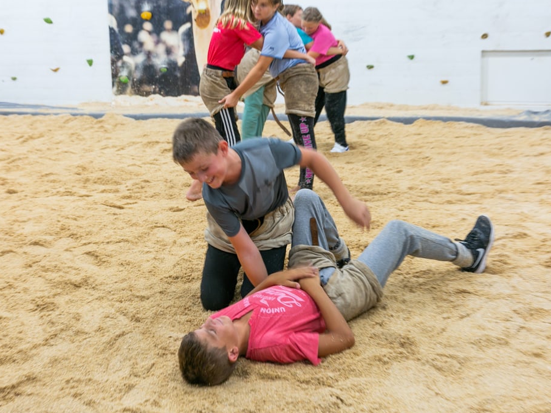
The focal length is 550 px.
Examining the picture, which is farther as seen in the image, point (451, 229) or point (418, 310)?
point (451, 229)

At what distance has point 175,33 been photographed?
8.46m

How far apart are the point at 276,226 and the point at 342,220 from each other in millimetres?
1171

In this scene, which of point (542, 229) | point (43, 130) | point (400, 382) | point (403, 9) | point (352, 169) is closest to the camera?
point (400, 382)

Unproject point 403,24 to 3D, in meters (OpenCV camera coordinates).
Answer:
(1.79, -2.54, 7.72)

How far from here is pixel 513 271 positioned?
2.59m

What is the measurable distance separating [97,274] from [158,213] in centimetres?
101

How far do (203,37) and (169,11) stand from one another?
66 cm

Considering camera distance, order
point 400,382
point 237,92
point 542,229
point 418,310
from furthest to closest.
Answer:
point 237,92 → point 542,229 → point 418,310 → point 400,382

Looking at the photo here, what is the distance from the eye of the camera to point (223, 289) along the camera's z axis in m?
2.48

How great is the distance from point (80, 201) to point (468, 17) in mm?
5879

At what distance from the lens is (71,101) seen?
891cm

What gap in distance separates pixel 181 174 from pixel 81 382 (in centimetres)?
305

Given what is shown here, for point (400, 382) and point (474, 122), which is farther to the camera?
point (474, 122)

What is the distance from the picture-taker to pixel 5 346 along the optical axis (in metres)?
2.16

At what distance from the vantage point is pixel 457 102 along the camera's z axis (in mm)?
7721

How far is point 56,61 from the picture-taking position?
29.3ft

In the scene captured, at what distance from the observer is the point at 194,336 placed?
187 centimetres

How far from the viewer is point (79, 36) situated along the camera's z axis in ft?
28.8

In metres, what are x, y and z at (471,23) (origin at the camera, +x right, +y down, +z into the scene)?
(2.65, -2.48, 7.47)

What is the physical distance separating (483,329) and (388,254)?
487mm

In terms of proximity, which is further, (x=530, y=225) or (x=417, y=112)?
(x=417, y=112)

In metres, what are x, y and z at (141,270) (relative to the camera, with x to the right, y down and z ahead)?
(-0.70, 0.33, 2.89)
